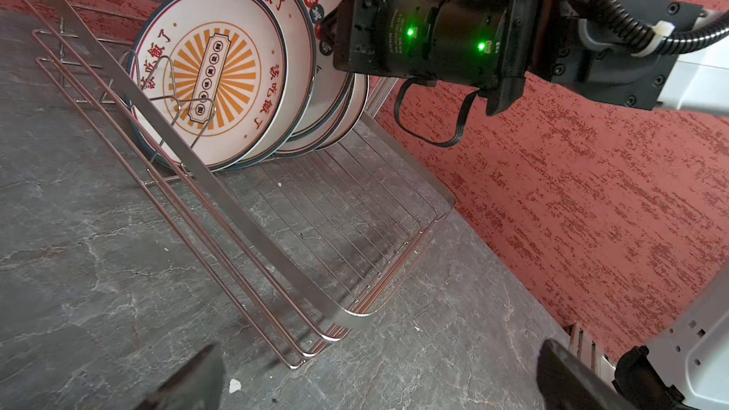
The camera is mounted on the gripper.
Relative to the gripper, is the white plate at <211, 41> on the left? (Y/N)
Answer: Y.
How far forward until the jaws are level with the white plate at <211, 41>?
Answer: Roughly 12 inches.
